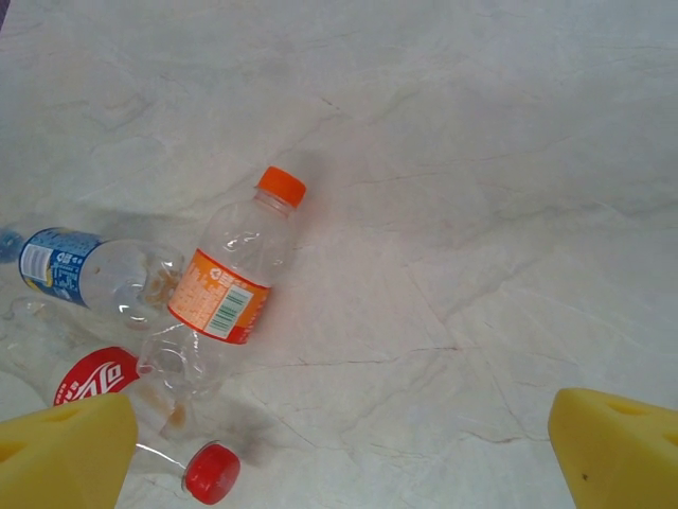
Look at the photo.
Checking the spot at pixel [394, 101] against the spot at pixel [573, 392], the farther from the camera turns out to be the spot at pixel [394, 101].
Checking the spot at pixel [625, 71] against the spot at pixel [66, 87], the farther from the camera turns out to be the spot at pixel [66, 87].
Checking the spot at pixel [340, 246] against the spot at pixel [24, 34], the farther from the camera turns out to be the spot at pixel [24, 34].
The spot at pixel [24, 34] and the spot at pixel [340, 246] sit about 542 mm from each other.
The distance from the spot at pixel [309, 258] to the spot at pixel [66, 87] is 381 mm.
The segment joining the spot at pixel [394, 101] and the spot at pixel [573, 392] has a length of 250 mm.
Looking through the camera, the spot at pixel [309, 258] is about 291 mm away.
